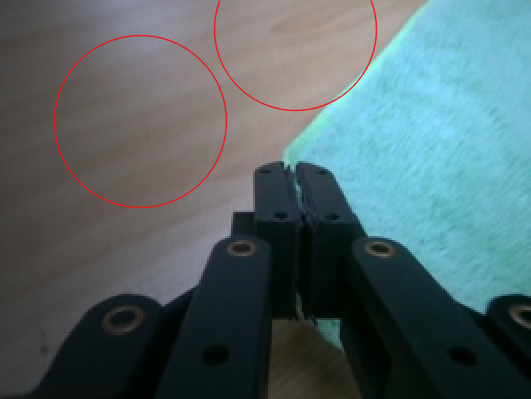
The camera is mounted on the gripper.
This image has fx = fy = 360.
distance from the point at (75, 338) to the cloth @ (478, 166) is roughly 15.6 cm
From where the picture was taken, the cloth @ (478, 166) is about 15.0 cm away.
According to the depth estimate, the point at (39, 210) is 12.1 cm from the camera.
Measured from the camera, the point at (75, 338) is 5.7 cm away.
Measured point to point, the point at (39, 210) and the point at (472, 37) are 21.8 cm apart.
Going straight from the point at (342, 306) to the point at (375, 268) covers 1.9 cm.
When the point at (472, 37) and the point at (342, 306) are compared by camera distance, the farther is the point at (472, 37).
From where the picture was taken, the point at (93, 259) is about 11.7 cm away.
